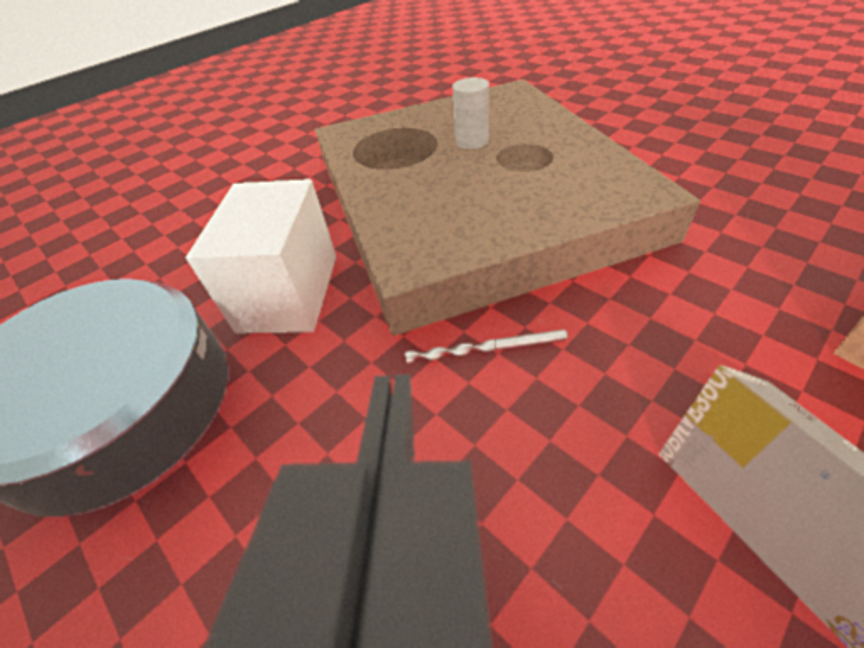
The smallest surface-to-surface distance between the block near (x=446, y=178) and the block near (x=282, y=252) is 1.2 cm.
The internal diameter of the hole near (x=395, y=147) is 5.0 cm.
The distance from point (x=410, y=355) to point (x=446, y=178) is 10.2 cm.
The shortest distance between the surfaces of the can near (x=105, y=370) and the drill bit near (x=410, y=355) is 7.2 cm.
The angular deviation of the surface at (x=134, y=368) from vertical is 90°.
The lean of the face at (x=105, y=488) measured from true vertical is 0°.
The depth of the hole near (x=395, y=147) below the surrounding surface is 2.0 cm.
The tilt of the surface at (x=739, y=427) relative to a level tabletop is 90°.
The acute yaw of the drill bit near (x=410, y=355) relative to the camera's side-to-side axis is 6°.
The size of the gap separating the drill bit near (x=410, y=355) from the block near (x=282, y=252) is 4.5 cm.
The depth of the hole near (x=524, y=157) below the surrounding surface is 1.0 cm.
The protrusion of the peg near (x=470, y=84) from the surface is 3.0 cm.
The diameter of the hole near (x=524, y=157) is 3.0 cm.
